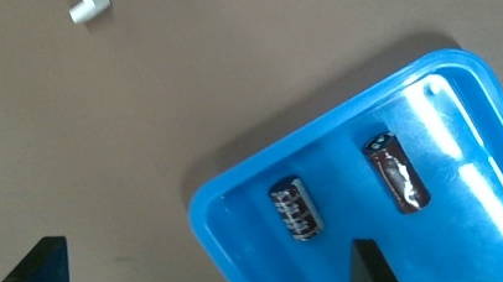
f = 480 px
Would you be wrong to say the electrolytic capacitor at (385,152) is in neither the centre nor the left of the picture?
no
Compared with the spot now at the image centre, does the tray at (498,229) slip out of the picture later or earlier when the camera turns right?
later
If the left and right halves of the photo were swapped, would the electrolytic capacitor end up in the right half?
no
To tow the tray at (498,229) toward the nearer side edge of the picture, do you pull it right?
yes
